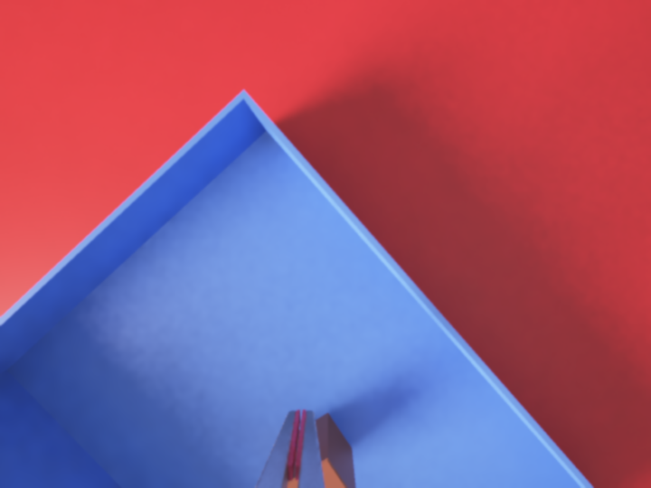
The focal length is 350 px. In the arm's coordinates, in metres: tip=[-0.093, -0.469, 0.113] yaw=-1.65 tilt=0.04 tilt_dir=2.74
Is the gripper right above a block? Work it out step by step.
Block: pixel (332, 455)
Going straight down, the gripper lands at: (309, 354)
Error right in the image ≈ 0.011 m
Error up in the image ≈ -0.035 m
Image right, in the arm's axes = (cos(yaw), sin(yaw)) = (cos(-1.65), sin(-1.65)) = (-0.079, -0.997)
Image up, in the arm's axes = (-sin(yaw), cos(yaw)) = (0.997, -0.079)
Move = error right × image right + error up × image up = 0.011 × (-0.079, -0.997) + (-0.035) × (0.997, -0.079) = (-0.036, -0.008) m
New position = tip + move = (-0.093, -0.469) + (-0.036, -0.008) = (-0.129, -0.477) m
Distance to move = √((-0.036)² + (-0.008)²) = 0.037 m
Lined up (within 0.02 m)? 0.037 ≥ 0.02, so no
